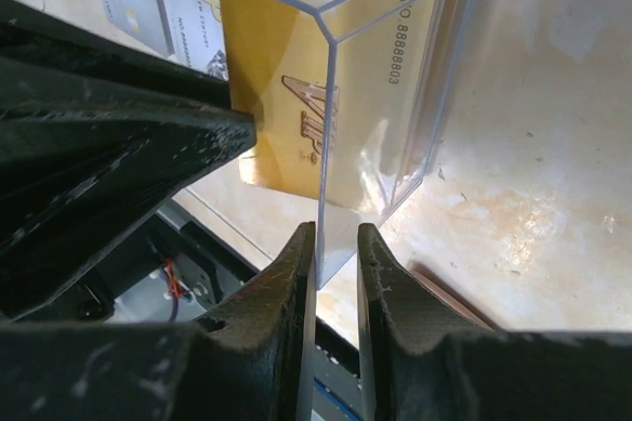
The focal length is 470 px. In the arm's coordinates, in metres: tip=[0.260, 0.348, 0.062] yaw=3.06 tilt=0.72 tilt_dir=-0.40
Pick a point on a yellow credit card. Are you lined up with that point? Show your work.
Yellow credit card: at (276, 44)
Spot straight below the gripper: (376, 200)
Gap right in the image: about -0.024 m
Gap up in the image: about 0.054 m
Image right, in the arm's axes = (cos(yaw), sin(yaw)) = (cos(3.06), sin(3.06)) = (-0.997, 0.082)
Image up, in the arm's axes = (-sin(yaw), cos(yaw)) = (-0.082, -0.997)
Move = gap right * image right + gap up * image up = -0.024 * (-0.997, 0.082) + 0.054 * (-0.082, -0.997) = (0.019, -0.056) m
New position = tip + move = (0.260, 0.348) + (0.019, -0.056) = (0.279, 0.292) m
Distance to move = sqrt(0.019^2 + (-0.056)^2) = 0.059 m
Lined up (within 0.02 m)? 0.059 >= 0.02, so no
